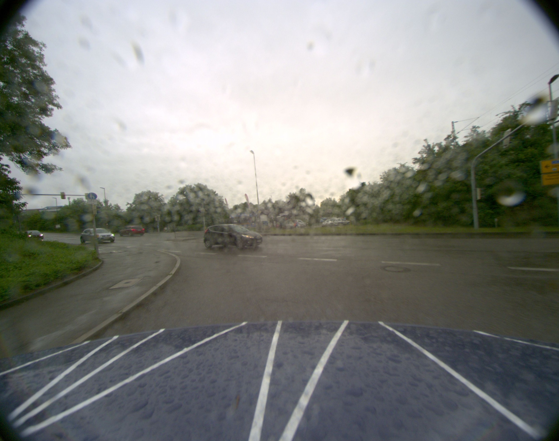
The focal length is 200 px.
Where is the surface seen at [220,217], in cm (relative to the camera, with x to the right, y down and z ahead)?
(-2069, -166, 6799)

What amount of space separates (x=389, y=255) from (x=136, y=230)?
34.3 metres

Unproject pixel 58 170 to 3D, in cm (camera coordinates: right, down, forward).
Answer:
(-1642, -387, 1450)

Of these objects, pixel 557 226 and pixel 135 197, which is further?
pixel 135 197

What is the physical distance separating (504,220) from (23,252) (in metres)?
29.4

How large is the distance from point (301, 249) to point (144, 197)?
213 ft

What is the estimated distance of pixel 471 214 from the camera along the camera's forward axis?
53.7 ft

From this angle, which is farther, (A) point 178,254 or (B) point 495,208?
(B) point 495,208

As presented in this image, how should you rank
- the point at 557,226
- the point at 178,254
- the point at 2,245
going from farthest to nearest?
the point at 557,226
the point at 178,254
the point at 2,245

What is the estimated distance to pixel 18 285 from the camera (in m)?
4.51

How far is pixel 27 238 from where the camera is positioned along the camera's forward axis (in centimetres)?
898

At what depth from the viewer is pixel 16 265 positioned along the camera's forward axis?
18.5 feet

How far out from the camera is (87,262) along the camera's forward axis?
7.43 metres

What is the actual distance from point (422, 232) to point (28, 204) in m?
30.2

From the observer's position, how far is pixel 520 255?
745 centimetres

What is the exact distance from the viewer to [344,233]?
20236 mm

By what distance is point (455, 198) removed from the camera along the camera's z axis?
17.8 meters

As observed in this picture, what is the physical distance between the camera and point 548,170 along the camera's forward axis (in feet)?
44.3

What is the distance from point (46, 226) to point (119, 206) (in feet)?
141

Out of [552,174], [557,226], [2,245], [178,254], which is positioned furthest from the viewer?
[557,226]

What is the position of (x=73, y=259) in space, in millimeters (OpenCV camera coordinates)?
(-7735, 1362, 7311)

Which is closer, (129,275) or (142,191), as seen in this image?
(129,275)

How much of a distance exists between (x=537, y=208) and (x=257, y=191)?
24.9 metres
